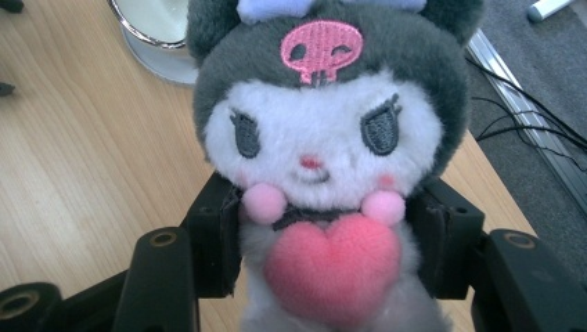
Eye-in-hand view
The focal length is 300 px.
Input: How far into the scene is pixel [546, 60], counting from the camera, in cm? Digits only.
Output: 108.3
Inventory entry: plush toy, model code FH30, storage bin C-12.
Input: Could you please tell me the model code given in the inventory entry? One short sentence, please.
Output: The model code is FH30.
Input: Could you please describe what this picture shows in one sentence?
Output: A plush character with a dark hood and a white face holds a pink heart between black gripper fingers, above a light wooden surface.
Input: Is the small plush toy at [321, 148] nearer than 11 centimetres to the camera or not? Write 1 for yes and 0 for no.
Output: 1
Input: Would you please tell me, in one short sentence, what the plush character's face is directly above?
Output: The face is directly above the pink heart.
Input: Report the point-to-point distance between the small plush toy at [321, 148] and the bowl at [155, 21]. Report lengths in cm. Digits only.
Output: 32.7
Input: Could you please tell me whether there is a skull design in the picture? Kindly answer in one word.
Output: Yes
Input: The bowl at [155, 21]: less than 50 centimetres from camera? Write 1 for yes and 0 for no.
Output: 1
